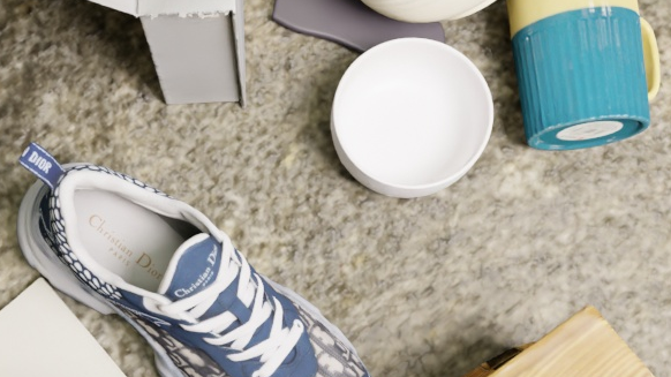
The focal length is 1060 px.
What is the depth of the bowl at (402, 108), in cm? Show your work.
Opposite edges: (330, 115), (494, 115)
Actual size ~ 11.0 cm
Size in the image = 494 - 330 = 164 px
Distance = focal length * actual size / size in the image = 1060 * 11.0 / 164 = 71.1 cm
